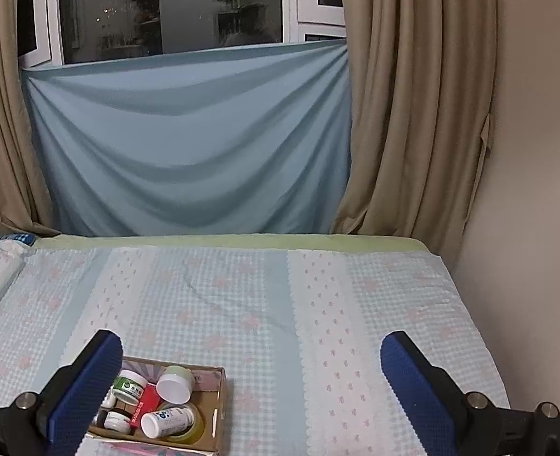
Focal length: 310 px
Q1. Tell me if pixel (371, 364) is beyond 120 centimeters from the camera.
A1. No.

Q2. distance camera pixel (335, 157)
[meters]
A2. Its depth is about 1.102 meters.

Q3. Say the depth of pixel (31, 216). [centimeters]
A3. Estimated at 93.0 centimeters.

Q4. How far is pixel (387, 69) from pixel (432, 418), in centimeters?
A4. About 95.1 centimeters.

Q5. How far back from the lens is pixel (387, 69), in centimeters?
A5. About 80.0 centimeters.

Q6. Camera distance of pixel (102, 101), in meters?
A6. 0.902 meters or so.

